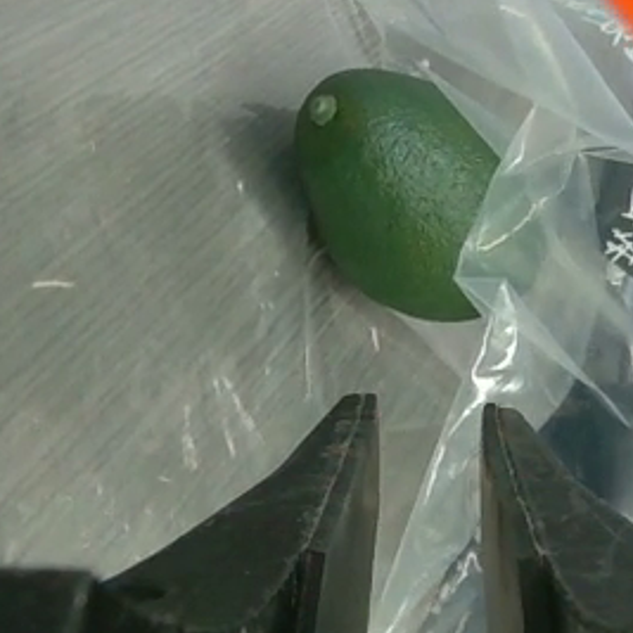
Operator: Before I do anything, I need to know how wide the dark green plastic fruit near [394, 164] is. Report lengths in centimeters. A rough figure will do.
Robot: 5
